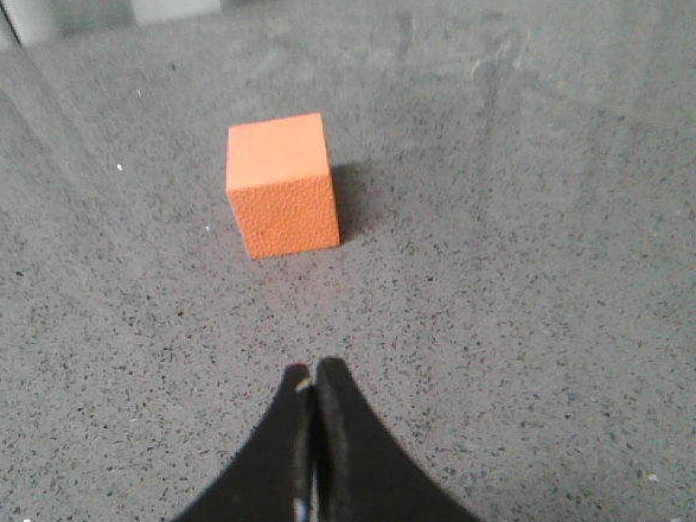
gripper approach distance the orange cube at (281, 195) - 8.8 in
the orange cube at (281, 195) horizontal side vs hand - left
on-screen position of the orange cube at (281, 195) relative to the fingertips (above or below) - above
